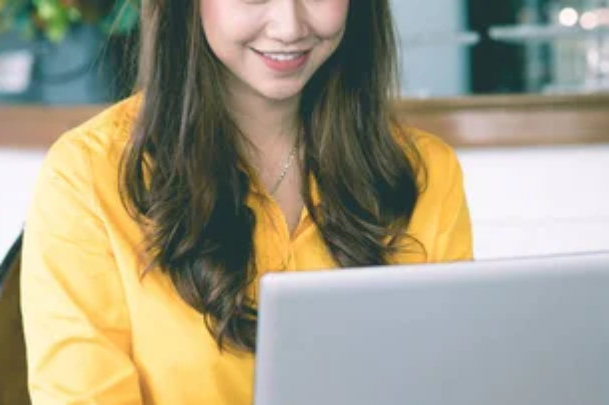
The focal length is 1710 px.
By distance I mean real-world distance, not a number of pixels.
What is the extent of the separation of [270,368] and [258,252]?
0.65 m

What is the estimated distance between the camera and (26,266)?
1771mm

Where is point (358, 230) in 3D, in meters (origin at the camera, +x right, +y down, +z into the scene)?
(0.06, 0.03, 1.89)

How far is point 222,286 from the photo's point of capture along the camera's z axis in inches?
69.7

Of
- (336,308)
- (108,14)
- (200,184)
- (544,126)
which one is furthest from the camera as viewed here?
(108,14)

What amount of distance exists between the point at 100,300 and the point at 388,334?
594mm

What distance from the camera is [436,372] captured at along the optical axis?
4.07 feet

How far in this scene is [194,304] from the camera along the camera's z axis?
177cm

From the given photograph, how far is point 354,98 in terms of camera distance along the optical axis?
6.44ft

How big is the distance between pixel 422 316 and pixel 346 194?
0.69 metres

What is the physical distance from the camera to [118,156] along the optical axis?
1.83 meters

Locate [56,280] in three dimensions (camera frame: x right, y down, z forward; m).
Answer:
(-0.25, 0.08, 1.74)

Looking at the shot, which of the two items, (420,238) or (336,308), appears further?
(420,238)

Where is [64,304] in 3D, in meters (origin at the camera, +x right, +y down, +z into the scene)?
(-0.24, 0.10, 1.73)

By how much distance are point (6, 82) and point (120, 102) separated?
185cm

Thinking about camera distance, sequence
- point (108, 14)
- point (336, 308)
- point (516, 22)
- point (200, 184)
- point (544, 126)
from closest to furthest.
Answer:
point (336, 308) → point (200, 184) → point (544, 126) → point (108, 14) → point (516, 22)

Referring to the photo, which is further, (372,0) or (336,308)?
(372,0)

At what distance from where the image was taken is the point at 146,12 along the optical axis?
1857mm

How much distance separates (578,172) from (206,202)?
0.95 meters

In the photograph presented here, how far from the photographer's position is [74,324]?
1.72 metres

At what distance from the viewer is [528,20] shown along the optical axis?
4.08 metres

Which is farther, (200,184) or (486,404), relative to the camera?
(200,184)

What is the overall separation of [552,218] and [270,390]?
146 cm
